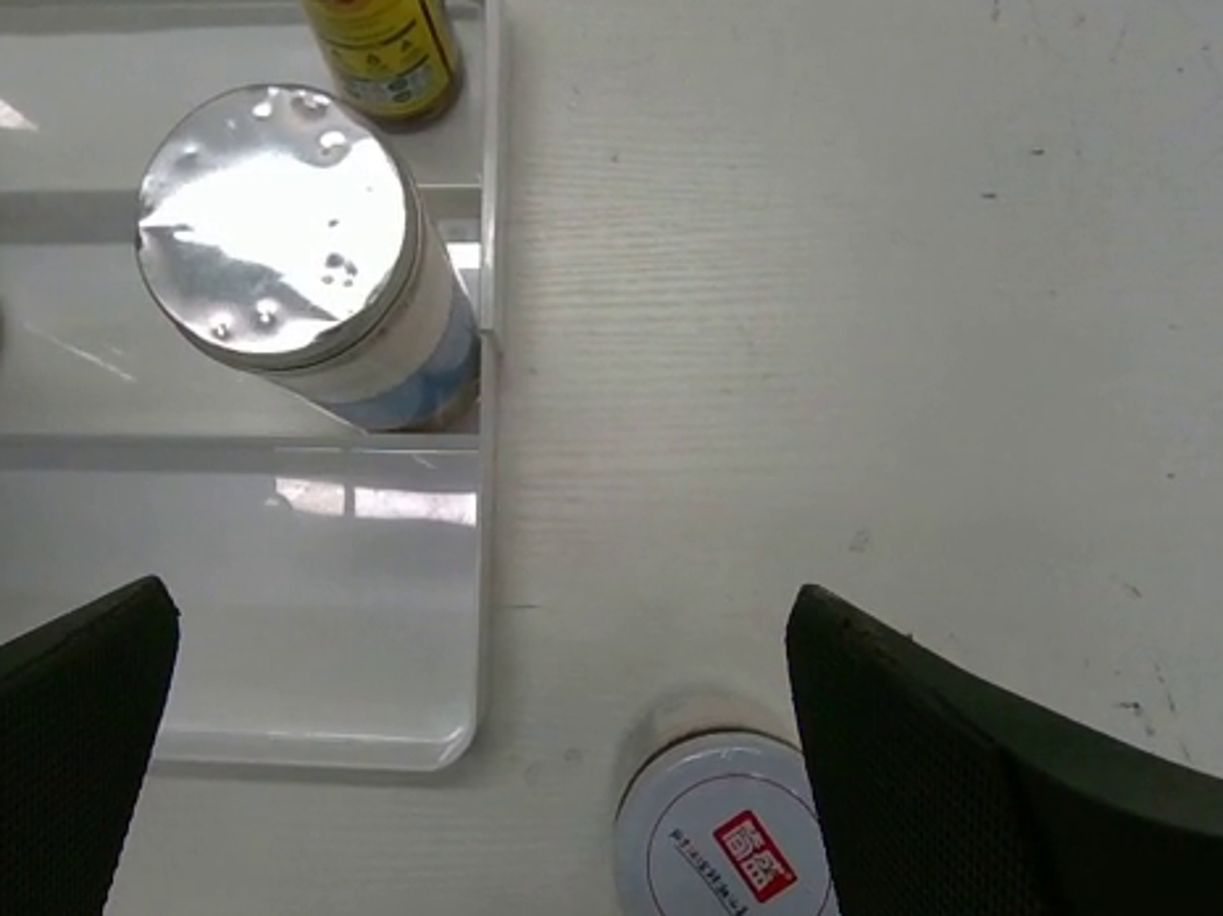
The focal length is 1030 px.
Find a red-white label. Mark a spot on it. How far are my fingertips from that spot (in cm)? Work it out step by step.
Where the fingertips would meet: at (477, 609), depth ≈ 14.9 cm
Red-white label: at (745, 840), depth ≈ 24.9 cm
Ahead = object depth - fingertip depth = 24.9 - 14.9 = 10.0 cm
Right of the fingertips ≈ 6.1 cm
Down from the fingertips ≈ 6.7 cm
Total distance = √(ahead² + right² + down²) = √(10.0² + 6.1² + 6.7²) = 13.5 cm
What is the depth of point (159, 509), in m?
0.361
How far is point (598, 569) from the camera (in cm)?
35.0
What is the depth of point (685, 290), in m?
0.353
